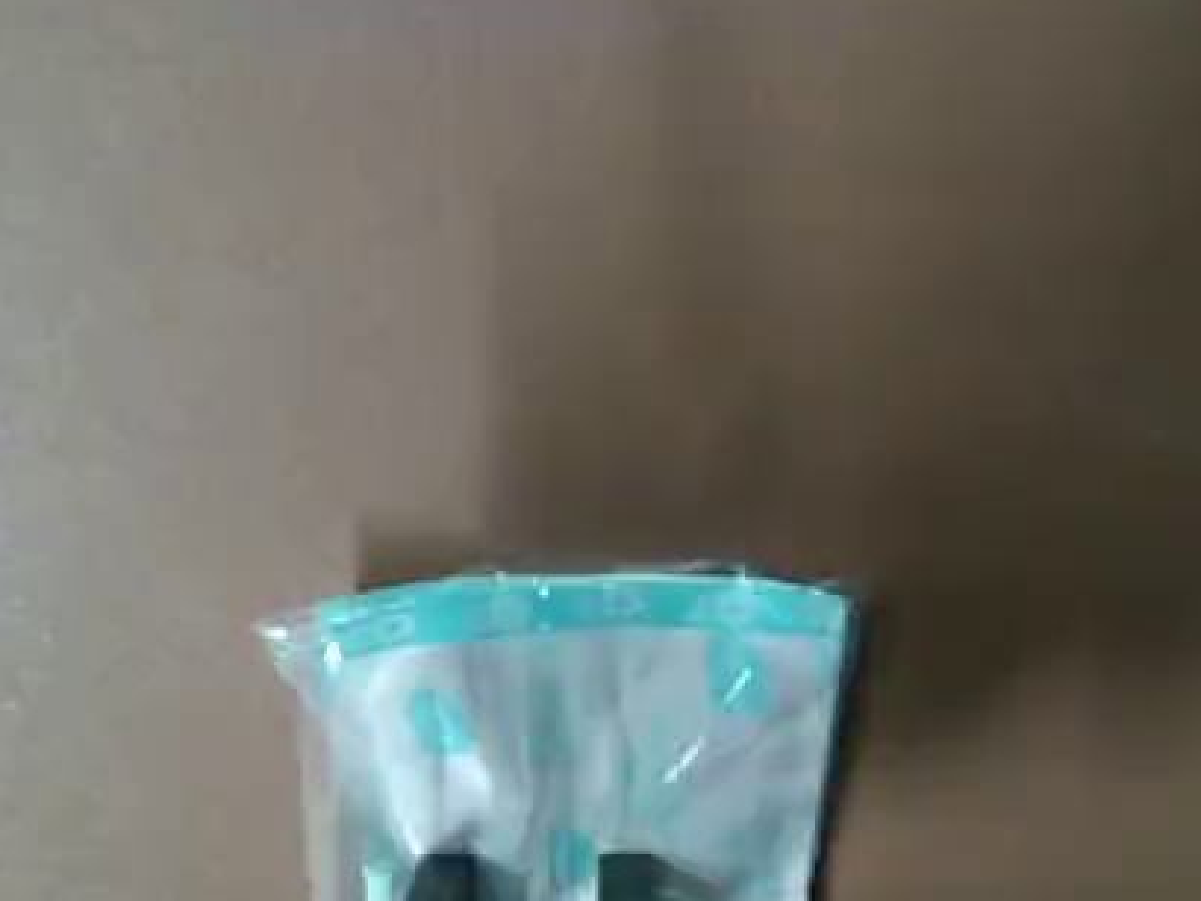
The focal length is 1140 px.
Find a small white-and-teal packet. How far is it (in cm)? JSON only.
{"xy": [534, 722], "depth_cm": 13.4}
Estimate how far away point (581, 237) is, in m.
0.12
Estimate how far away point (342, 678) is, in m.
0.14
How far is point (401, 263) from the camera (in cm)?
12.0
